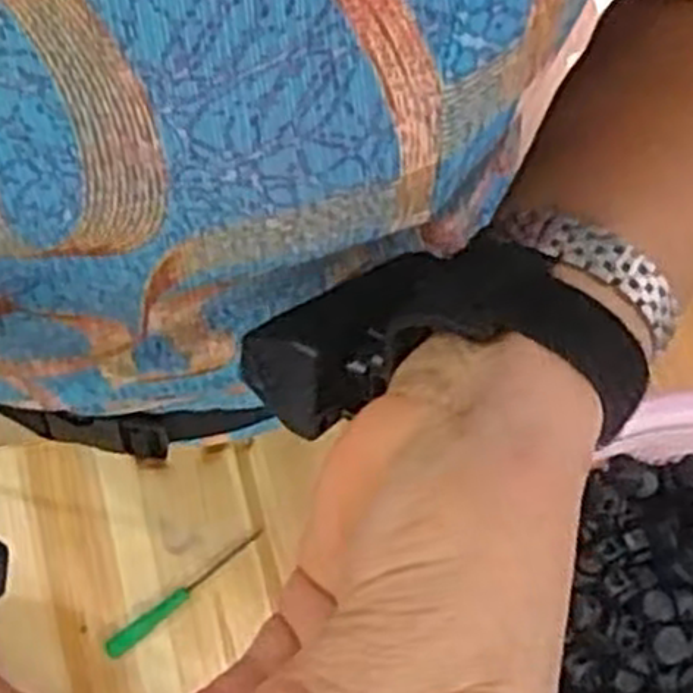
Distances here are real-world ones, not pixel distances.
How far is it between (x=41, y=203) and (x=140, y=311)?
6.9 centimetres

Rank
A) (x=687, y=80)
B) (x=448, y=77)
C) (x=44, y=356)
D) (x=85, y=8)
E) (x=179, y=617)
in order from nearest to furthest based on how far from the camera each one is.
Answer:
(x=85, y=8) < (x=448, y=77) < (x=687, y=80) < (x=44, y=356) < (x=179, y=617)

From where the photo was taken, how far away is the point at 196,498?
1.854 feet

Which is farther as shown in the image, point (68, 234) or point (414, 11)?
point (68, 234)

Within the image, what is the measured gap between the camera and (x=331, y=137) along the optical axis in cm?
22.7

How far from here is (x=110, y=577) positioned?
0.553 m

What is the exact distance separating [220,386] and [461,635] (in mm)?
182

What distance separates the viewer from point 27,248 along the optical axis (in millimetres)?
268

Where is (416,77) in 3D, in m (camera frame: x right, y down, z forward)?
(0.015, -0.057, 0.223)

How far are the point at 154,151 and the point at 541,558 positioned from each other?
124mm

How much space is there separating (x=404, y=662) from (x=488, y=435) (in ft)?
0.174

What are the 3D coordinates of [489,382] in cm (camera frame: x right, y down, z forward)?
(3.4, 0.8, 25.5)

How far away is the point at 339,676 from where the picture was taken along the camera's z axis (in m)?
0.224

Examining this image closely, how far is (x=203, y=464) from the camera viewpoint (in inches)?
22.40

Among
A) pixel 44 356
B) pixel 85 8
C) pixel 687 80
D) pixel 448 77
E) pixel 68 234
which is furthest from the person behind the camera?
pixel 44 356

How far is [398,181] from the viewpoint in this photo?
0.245 m

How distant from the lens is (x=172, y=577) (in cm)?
55.6

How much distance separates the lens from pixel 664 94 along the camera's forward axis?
31.1cm

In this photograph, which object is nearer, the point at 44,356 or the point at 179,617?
the point at 44,356

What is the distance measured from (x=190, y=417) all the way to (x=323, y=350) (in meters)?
0.152

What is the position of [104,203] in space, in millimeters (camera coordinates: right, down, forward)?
(-56, -33, 243)

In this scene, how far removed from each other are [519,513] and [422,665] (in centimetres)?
3.9

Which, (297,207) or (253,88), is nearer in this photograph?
(253,88)
